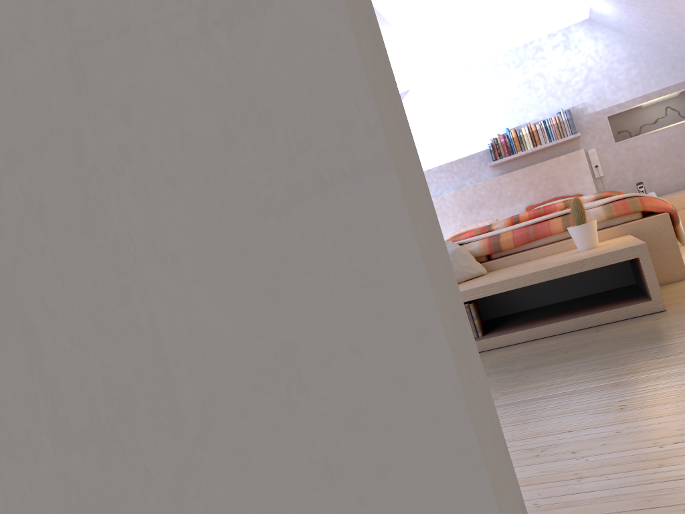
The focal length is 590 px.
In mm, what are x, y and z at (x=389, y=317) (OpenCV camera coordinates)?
(73, 94, 919)

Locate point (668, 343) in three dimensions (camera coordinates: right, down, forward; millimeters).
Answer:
(1144, 301, 2080)

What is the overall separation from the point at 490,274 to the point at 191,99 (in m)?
2.54

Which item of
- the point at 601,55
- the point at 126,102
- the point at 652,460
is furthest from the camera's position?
the point at 601,55

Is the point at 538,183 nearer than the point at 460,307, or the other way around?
the point at 460,307

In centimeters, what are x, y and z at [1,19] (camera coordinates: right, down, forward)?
(-65, -45, 112)

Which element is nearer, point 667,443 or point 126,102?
point 126,102

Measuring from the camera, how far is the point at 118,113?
1.05 meters

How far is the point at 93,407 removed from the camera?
114cm

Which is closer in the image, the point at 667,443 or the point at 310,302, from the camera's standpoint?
the point at 310,302

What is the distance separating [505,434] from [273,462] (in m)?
0.90

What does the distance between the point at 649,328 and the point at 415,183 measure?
5.84 ft

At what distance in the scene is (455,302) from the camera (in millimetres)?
1027

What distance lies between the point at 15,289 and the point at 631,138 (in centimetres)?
592

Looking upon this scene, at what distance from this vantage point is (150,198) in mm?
1048

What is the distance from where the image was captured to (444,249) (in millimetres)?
1070

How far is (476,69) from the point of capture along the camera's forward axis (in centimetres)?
624

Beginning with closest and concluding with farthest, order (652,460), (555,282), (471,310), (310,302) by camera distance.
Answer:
(310,302) → (652,460) → (471,310) → (555,282)

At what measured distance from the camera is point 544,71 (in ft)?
19.8

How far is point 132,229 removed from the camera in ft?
3.50

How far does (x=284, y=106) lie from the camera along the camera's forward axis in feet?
3.10

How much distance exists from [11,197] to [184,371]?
0.50 m

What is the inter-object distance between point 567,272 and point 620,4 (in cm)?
353
